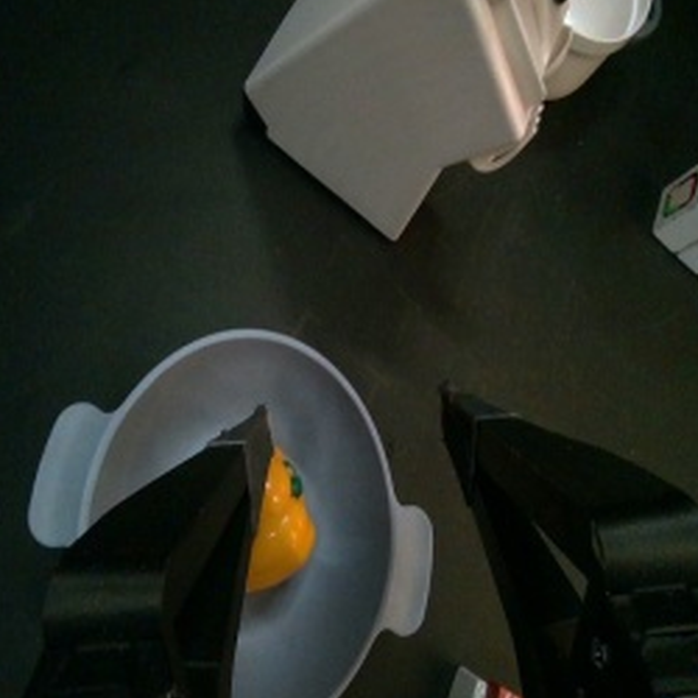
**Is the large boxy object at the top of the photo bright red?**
No, it's white or pale grey

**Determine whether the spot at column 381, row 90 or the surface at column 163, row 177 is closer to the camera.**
spot at column 381, row 90

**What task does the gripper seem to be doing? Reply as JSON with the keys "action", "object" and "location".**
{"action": "picking up or placing", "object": "yellow-orange pepper-like item", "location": "grey two-handled pot"}

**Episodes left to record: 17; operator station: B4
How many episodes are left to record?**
17 episodes

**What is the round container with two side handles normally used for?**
Cooking or holding food

